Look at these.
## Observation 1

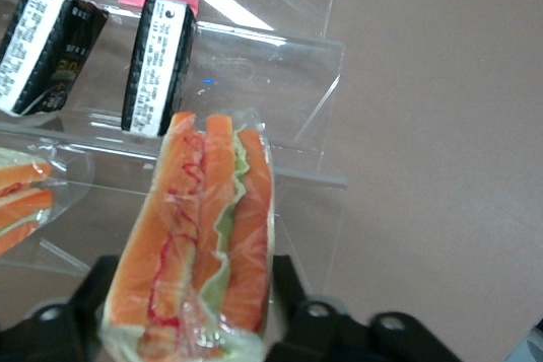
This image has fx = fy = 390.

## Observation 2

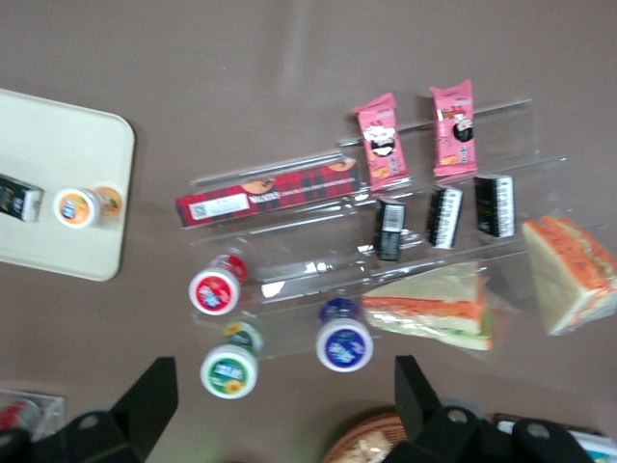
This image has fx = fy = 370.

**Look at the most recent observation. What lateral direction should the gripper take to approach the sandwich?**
right

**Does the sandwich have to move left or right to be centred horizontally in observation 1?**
right

